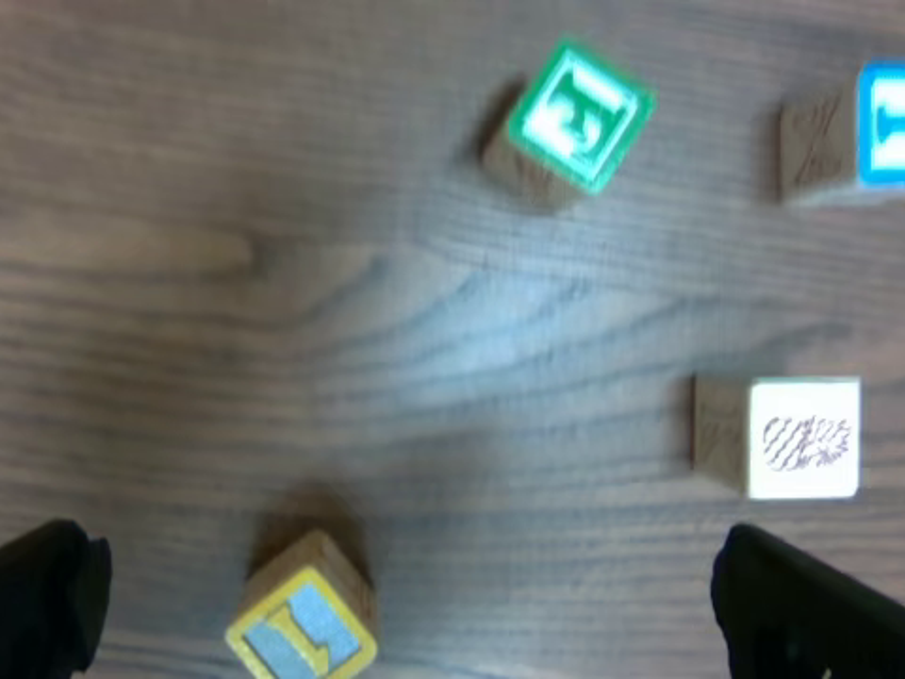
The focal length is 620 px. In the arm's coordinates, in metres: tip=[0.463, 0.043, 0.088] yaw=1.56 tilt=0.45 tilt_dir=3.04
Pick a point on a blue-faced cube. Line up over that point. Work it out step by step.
Blue-faced cube: pixel (875, 134)
Spot straight below the gripper: (374, 451)
Offset right in the picture ~ 0.130 m
Offset up in the picture ~ 0.088 m
Picture right, in the arm's axes = (cos(yaw), sin(yaw)) = (cos(1.56), sin(1.56)) = (0.011, 1.000)
Picture up, in the arm's axes = (-sin(yaw), cos(yaw)) = (-1.000, 0.011)
Move = offset right * picture right + offset up * picture up = 0.130 * (0.011, 1.000) + 0.088 * (-1.000, 0.011) = (-0.087, 0.131) m
New position = tip + move = (0.463, 0.043) + (-0.087, 0.131) = (0.376, 0.174) m
Length of the move = sqrt((-0.087)**2 + 0.131**2) = 0.157 m
Lined up already (within 0.02 m)? 0.157 >= 0.02, so no
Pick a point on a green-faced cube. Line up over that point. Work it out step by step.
Green-faced cube: pixel (562, 142)
Spot straight below the gripper: (374, 451)
Offset right in the picture ~ 0.046 m
Offset up in the picture ~ 0.085 m
Picture right, in the arm's axes = (cos(yaw), sin(yaw)) = (cos(1.56), sin(1.56)) = (0.011, 1.000)
Picture up, in the arm's axes = (-sin(yaw), cos(yaw)) = (-1.000, 0.011)
Move = offset right * picture right + offset up * picture up = 0.046 * (0.011, 1.000) + 0.085 * (-1.000, 0.011) = (-0.084, 0.047) m
New position = tip + move = (0.463, 0.043) + (-0.084, 0.047) = (0.379, 0.090) m
Length of the move = sqrt((-0.084)**2 + 0.047**2) = 0.096 m
Lined up already (within 0.02 m)? 0.096 >= 0.02, so no
